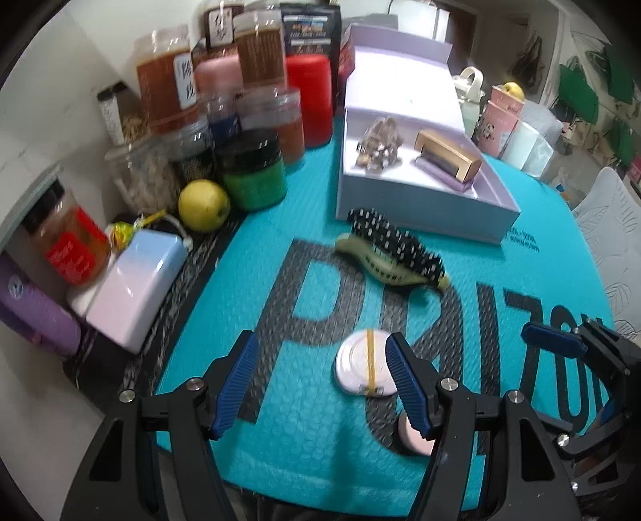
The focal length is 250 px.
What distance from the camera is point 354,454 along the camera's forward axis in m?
0.134

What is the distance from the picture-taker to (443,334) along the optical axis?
190 millimetres

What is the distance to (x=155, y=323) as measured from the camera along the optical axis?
0.619 feet

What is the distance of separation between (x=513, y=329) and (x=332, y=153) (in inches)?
13.49

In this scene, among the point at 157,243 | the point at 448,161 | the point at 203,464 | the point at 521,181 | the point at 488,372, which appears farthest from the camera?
the point at 521,181

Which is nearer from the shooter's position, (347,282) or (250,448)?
(250,448)

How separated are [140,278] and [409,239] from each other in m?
0.239

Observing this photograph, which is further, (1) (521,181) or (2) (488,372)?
(1) (521,181)

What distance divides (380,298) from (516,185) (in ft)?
1.382

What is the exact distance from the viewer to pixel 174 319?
19.2cm

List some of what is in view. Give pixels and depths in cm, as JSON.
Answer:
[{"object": "brown trinket", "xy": [379, 146], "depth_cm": 30.7}, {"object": "gold bar-shaped case", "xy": [447, 156], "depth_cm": 29.5}, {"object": "pink round case", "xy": [413, 439], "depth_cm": 12.4}, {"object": "open lilac box", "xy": [421, 202], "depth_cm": 23.3}, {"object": "yellow-green fruit", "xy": [204, 204], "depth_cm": 22.0}, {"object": "pale blue box", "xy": [132, 289], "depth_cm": 17.4}]

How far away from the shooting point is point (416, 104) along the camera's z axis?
1.111 ft

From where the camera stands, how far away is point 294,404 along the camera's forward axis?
154mm

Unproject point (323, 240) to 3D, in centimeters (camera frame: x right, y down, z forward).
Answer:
(0.4, -3.1, 24.6)

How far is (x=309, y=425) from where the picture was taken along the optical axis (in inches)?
5.75

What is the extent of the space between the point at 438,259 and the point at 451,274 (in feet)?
0.200

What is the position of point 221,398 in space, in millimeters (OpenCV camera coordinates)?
(-33, 43, 71)

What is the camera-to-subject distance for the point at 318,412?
15.2 centimetres
